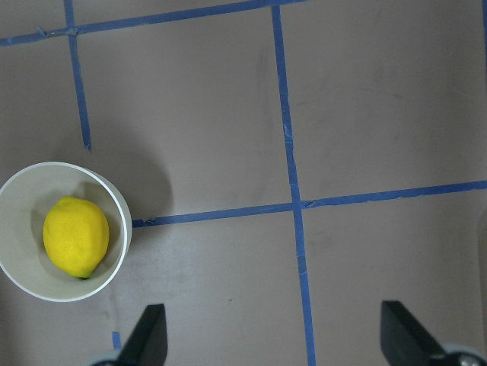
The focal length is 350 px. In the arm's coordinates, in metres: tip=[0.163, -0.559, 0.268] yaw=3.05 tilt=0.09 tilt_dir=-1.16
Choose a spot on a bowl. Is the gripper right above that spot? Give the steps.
Bowl: at (34, 190)
Going straight down, the gripper lands at: (266, 223)
Gap right in the image ≈ -0.264 m
Gap up in the image ≈ 0.048 m
Image right, in the arm's axes = (cos(yaw), sin(yaw)) = (cos(3.05), sin(3.05)) = (-0.996, 0.091)
Image up, in the arm's axes = (-sin(yaw), cos(yaw)) = (-0.091, -0.996)
Move = gap right × image right + gap up × image up = -0.264 × (-0.996, 0.091) + 0.048 × (-0.091, -0.996) = (0.259, -0.072) m
Target = tip + move = (0.163, -0.559) + (0.259, -0.072) = (0.422, -0.631) m
Length of the move = √(0.259² + (-0.072)²) = 0.269 m
Lined up (within 0.02 m)? 0.269 ≥ 0.02, so no
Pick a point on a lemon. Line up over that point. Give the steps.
Lemon: at (74, 224)
Going straight down, the gripper lands at: (266, 223)
Gap right in the image ≈ -0.206 m
Gap up in the image ≈ 0.011 m
Image right, in the arm's axes = (cos(yaw), sin(yaw)) = (cos(3.05), sin(3.05)) = (-0.996, 0.091)
Image up, in the arm's axes = (-sin(yaw), cos(yaw)) = (-0.091, -0.996)
Move = gap right × image right + gap up × image up = -0.206 × (-0.996, 0.091) + 0.011 × (-0.091, -0.996) = (0.204, -0.030) m
Target = tip + move = (0.163, -0.559) + (0.204, -0.030) = (0.367, -0.589) m
Length of the move = √(0.204² + (-0.030)²) = 0.206 m
Lined up already (within 0.02 m)? 0.206 ≥ 0.02, so no
